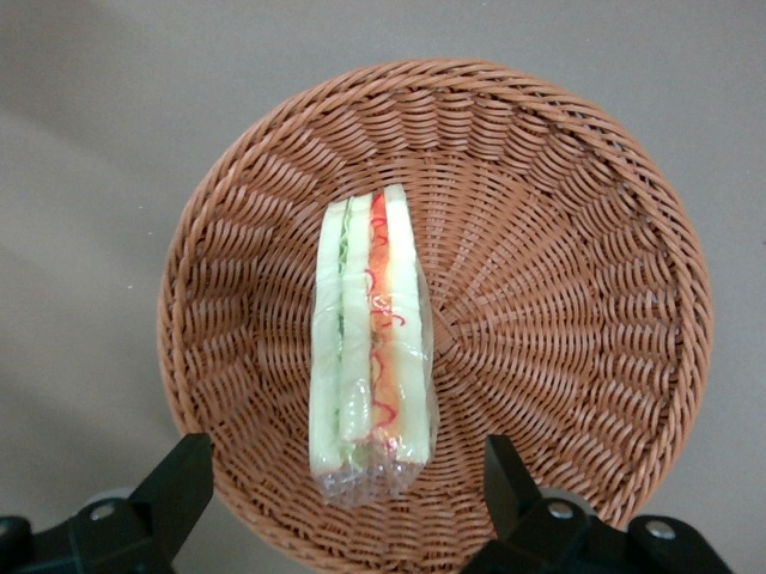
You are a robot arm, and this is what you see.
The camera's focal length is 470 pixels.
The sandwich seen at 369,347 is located four centimetres from the end effector's fingertips.
